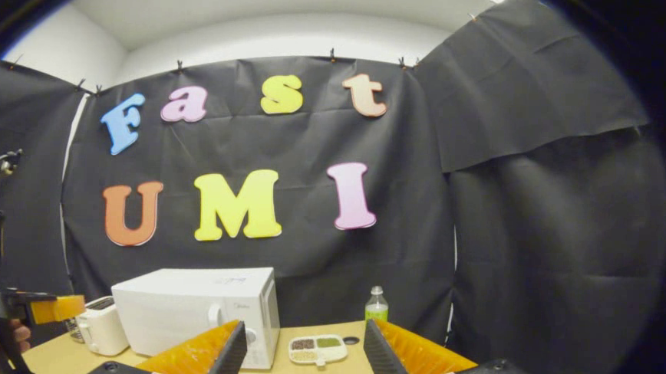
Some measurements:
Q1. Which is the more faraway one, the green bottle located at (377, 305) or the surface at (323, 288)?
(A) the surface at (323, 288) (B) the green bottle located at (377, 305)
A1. (A)

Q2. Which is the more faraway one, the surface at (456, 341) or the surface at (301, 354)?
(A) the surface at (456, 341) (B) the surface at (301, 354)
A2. (A)

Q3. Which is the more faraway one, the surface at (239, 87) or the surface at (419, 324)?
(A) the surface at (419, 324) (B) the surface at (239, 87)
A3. (B)

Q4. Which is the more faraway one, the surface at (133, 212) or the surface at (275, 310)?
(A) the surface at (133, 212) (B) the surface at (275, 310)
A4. (A)

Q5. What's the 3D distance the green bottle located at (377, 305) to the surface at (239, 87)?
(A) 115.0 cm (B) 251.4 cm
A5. (A)

